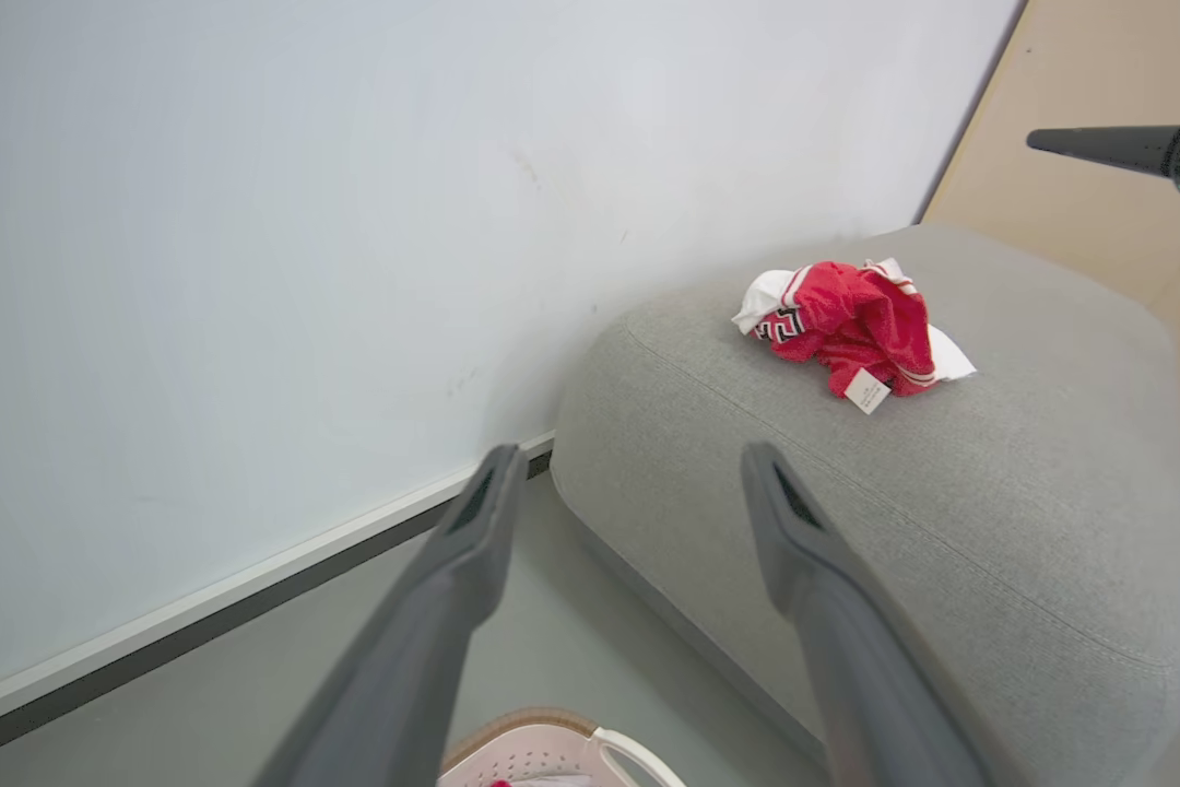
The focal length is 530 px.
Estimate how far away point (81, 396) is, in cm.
34.0
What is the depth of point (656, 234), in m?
0.702
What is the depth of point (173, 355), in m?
0.371
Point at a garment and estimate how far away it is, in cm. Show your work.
Position in the image: (834, 313)
Opposite edges: (850, 266), (854, 377)
Span in pixels = √((854 - 850)² + (377 - 266)²) = 111 px
Real span ≈ 9.3 cm
Depth = focal length × real span / span in pixels = 530 × 9.3 / 111 = 44.4 cm
